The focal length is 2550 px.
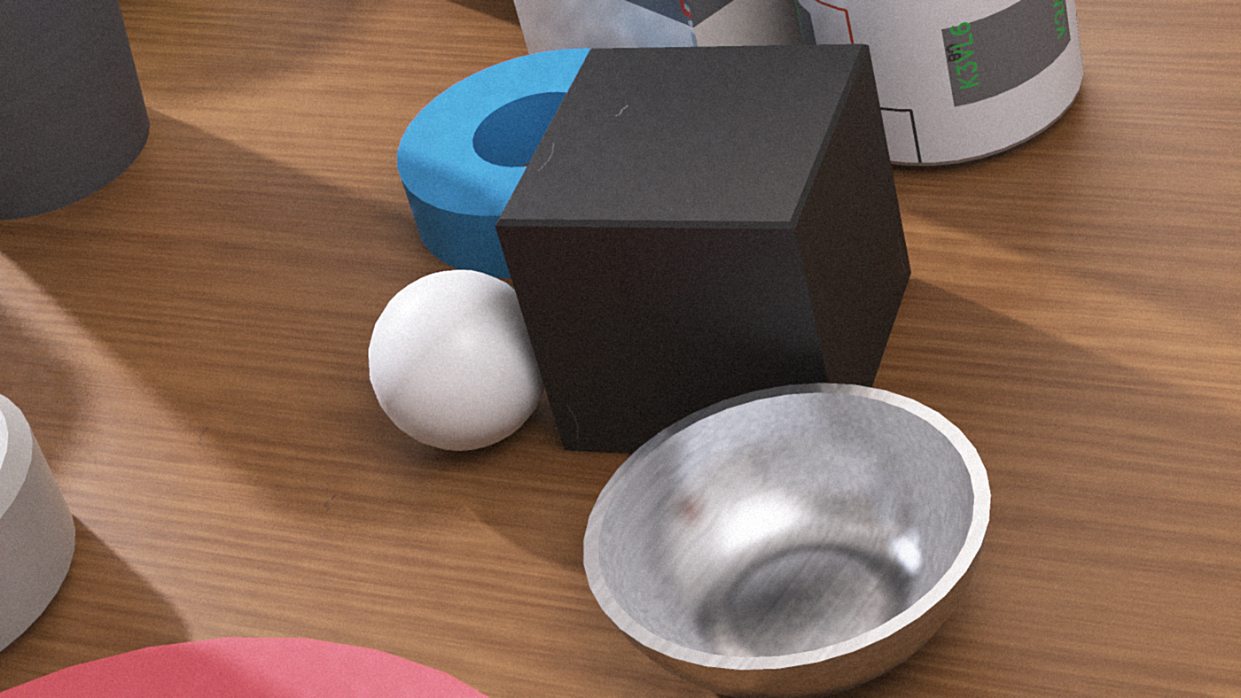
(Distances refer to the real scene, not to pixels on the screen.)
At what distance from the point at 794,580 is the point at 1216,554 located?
0.082 m

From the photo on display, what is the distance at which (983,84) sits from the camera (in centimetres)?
59.5

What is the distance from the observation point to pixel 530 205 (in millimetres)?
525

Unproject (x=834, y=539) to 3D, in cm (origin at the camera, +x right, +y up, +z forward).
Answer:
(4.3, -3.9, 51.7)

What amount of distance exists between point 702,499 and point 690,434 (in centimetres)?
1.4

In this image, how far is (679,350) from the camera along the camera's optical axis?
53.2 cm

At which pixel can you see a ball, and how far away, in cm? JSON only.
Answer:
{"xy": [455, 361], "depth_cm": 54.4}

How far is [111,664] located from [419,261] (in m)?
0.154

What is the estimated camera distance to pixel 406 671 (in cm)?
49.5

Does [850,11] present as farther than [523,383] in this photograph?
Yes

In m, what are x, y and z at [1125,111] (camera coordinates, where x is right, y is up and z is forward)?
(0.122, 0.057, 0.616)

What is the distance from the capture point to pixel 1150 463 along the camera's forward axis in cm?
52.0

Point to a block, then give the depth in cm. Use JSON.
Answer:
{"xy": [705, 234], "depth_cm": 50.8}

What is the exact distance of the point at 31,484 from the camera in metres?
0.549

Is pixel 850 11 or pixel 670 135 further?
pixel 850 11

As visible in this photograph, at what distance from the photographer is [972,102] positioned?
0.597m

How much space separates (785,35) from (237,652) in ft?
0.750

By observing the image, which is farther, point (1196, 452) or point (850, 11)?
point (850, 11)

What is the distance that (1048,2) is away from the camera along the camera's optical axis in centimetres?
59.4
